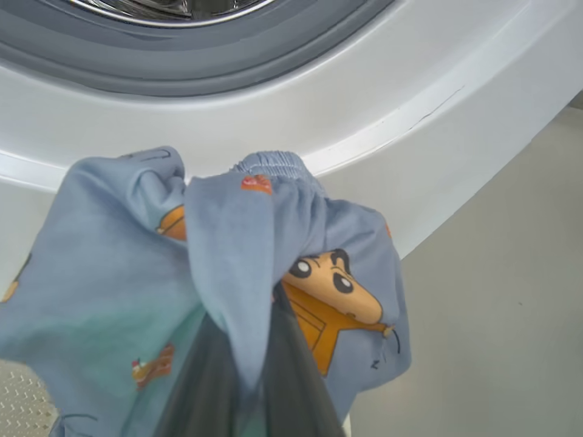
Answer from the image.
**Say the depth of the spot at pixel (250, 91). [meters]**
0.182 meters.

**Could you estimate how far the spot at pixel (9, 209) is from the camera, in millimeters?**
192 millimeters.

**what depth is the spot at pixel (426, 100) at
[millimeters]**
201 millimeters.

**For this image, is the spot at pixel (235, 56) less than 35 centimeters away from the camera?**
Yes.

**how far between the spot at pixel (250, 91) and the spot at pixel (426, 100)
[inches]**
4.5 inches.

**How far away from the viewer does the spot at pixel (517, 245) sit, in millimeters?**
639 millimeters.

